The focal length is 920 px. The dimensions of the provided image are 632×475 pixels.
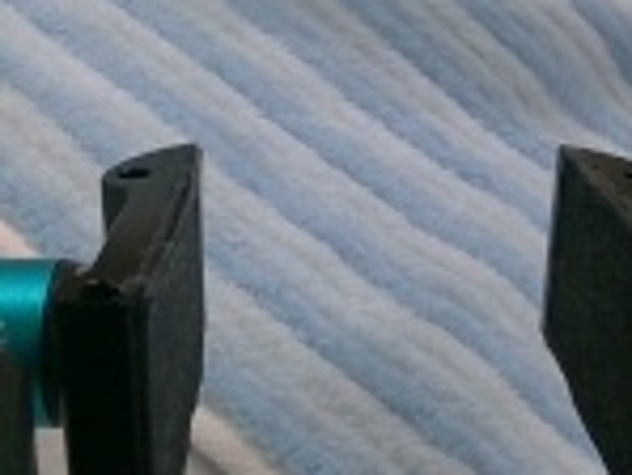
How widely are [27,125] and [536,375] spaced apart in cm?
10.6

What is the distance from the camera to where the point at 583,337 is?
9.9 cm

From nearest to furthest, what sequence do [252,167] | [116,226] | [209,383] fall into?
[116,226]
[209,383]
[252,167]

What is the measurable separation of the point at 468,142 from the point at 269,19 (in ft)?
0.174

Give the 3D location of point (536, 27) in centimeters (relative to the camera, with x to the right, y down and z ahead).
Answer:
(5.3, -5.0, 21.9)

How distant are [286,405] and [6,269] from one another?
0.078m

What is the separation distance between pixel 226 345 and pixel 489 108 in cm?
8.9

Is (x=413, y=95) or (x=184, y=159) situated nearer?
(x=184, y=159)

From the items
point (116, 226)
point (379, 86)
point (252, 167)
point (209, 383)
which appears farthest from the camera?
point (379, 86)

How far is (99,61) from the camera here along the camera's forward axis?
0.627ft

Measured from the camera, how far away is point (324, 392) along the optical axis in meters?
0.154

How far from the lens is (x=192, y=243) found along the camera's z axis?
0.095 meters

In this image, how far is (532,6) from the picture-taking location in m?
0.222

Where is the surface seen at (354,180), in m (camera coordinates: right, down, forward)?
(0.008, -0.012, 0.187)

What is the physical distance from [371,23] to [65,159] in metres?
0.080

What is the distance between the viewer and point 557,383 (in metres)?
0.167

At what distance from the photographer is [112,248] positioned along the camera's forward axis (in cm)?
8.0

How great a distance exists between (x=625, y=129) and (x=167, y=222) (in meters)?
0.157

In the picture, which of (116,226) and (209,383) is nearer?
(116,226)

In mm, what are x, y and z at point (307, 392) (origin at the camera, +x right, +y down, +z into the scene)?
(-2, 25, 153)

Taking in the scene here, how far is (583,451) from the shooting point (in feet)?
0.523

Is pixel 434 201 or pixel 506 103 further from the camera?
pixel 506 103

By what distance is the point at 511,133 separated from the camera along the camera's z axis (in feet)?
0.674
